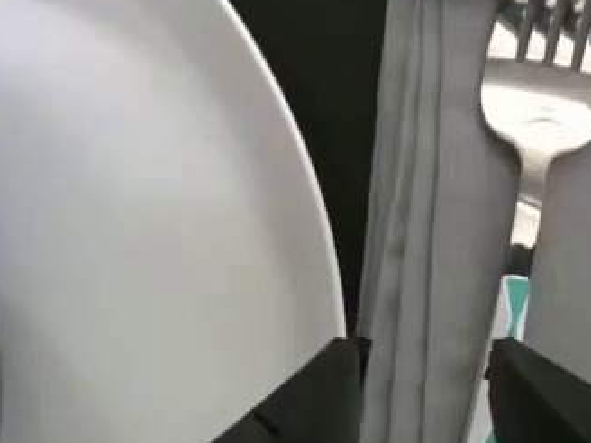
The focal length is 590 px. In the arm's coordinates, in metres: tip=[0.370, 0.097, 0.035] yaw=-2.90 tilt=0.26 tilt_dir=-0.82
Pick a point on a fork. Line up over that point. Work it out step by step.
Fork: pixel (550, 72)
Going straight down, the gripper lands at: (443, 323)
Error right in the picture ≈ 0.024 m
Error up in the picture ≈ 0.061 m
Picture right, in the arm's axes = (cos(yaw), sin(yaw)) = (cos(-2.90), sin(-2.90)) = (-0.971, -0.239)
Picture up, in the arm's axes = (-sin(yaw), cos(yaw)) = (0.239, -0.971)
Move = error right · picture right + error up · picture up = 0.024 · (-0.971, -0.239) + 0.061 · (0.239, -0.971) = (-0.009, -0.065) m
New position = tip + move = (0.370, 0.097) + (-0.009, -0.065) = (0.361, 0.032) m
Length of the move = √((-0.009)² + (-0.065)²) = 0.066 m
Lined up before the move (within 0.02 m)? 0.066 ≥ 0.02, so no
